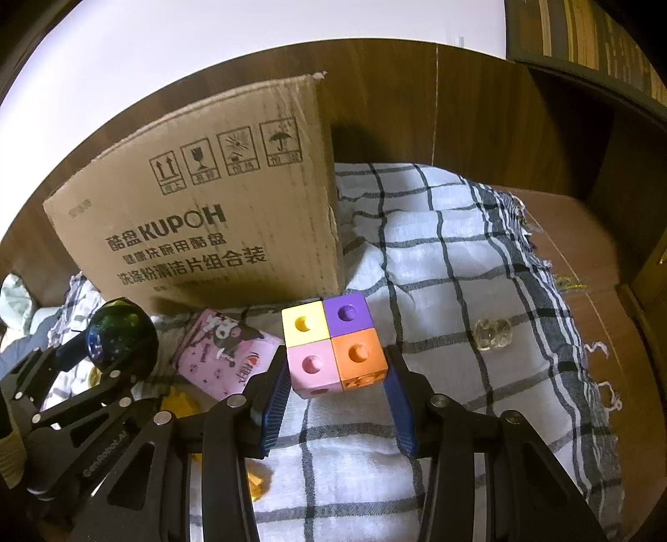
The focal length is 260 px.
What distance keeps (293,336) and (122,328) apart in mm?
125

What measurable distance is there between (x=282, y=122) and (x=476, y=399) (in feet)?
0.61

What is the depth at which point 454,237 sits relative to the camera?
223 mm

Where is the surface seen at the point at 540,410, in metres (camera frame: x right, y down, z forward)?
(0.134, 0.081, 0.115)

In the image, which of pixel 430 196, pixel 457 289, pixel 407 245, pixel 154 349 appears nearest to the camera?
pixel 154 349

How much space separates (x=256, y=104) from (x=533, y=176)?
44.3 centimetres

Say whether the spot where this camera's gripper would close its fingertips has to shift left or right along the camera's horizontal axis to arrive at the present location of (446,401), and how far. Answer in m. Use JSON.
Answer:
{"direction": "right", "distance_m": 0.034}

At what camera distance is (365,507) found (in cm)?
9.9

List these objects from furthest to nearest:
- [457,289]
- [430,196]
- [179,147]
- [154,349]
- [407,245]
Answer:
[430,196], [407,245], [457,289], [154,349], [179,147]

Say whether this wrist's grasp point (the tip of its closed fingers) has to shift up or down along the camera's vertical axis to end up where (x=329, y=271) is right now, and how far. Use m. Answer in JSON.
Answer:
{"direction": "up", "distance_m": 0.047}

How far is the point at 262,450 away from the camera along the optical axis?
0.203 ft

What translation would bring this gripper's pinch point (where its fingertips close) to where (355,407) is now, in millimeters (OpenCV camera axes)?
(10, 33, 8)

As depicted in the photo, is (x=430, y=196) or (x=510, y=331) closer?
(x=510, y=331)

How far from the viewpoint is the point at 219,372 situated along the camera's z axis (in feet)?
0.46

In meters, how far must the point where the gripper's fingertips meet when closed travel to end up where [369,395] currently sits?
0.04

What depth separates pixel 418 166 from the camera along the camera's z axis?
0.30 metres

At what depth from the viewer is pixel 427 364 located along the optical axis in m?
0.15

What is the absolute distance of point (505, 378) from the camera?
13.7cm

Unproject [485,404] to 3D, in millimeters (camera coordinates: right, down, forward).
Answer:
(92, 73, 129)

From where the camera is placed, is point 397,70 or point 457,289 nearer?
point 457,289

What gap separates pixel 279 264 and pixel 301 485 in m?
0.14

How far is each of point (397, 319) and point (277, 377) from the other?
0.10 m

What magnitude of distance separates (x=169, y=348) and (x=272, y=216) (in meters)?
0.14

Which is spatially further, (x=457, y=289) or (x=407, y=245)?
(x=407, y=245)

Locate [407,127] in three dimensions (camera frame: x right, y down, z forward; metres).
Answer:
(0.091, -0.205, 0.277)

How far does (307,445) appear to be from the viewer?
124 millimetres

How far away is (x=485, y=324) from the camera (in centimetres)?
16.2
